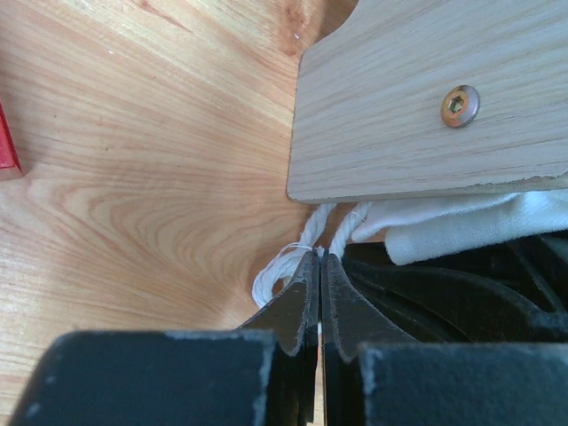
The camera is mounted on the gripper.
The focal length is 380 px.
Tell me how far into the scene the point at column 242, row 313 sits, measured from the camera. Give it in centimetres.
approximately 17.4 centimetres
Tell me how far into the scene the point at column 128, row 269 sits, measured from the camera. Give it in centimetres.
approximately 15.3 centimetres
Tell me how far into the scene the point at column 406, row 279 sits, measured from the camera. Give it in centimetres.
approximately 14.1 centimetres
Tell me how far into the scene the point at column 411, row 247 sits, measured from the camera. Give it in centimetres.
approximately 13.8 centimetres
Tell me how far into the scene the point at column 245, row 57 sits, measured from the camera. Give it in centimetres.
approximately 18.0 centimetres
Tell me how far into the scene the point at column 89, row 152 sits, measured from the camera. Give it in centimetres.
approximately 14.8 centimetres
